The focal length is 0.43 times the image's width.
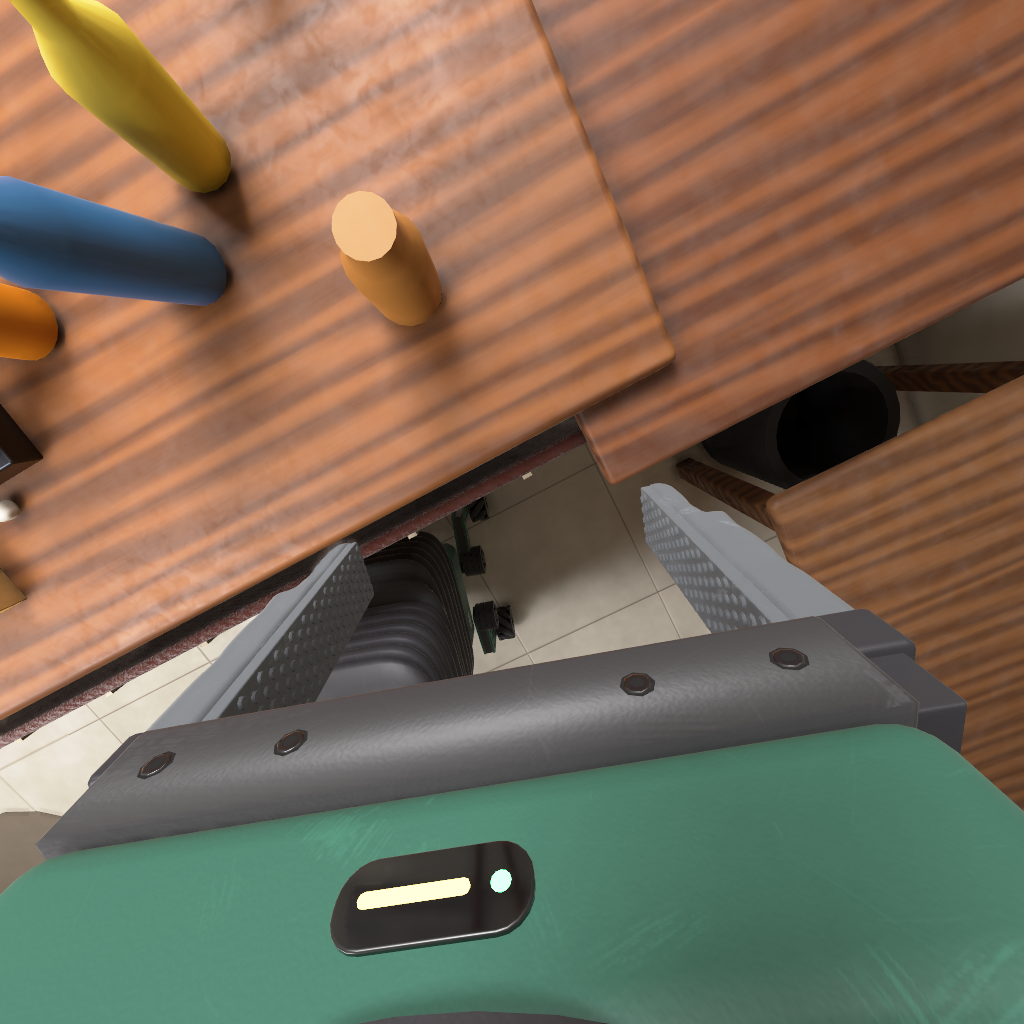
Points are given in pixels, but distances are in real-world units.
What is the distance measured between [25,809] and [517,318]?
9.595 feet

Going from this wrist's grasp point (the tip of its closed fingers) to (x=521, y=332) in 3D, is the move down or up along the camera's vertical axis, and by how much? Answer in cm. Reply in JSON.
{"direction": "up", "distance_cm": 25.6}

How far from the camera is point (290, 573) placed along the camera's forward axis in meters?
0.916

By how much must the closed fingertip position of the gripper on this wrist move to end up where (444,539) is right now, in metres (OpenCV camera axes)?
(-0.240, 0.087, 1.512)

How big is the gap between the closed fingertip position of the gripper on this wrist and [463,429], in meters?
0.509

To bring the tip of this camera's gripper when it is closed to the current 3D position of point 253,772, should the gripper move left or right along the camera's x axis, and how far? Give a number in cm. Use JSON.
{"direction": "left", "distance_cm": 3.1}

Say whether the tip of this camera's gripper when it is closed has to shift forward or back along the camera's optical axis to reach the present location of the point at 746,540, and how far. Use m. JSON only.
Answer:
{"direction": "back", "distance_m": 0.065}

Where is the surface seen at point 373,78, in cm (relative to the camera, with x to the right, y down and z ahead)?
(-16.5, -51.6, 56.0)

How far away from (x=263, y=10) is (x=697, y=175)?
21.72 inches

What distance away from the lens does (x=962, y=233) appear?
63.8 cm

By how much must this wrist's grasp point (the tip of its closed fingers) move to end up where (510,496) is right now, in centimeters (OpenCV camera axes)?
(-0.2, -6.7, 147.2)

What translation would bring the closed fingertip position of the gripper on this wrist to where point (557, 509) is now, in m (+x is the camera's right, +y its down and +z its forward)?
(0.165, -0.021, 1.487)

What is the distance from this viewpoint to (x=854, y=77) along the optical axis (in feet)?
1.935

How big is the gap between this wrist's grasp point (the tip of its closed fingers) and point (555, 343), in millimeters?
521

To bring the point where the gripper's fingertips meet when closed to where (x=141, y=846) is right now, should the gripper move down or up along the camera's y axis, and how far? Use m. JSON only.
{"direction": "down", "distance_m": 0.028}

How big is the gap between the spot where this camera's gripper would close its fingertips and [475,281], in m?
0.540

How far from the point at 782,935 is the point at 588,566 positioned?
5.656 feet

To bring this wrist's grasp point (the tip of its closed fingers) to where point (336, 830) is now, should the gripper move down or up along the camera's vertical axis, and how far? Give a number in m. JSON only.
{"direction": "down", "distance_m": 0.023}

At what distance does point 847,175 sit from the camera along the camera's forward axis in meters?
0.619

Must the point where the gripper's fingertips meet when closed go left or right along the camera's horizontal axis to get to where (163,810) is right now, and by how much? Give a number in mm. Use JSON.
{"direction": "left", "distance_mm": 41}
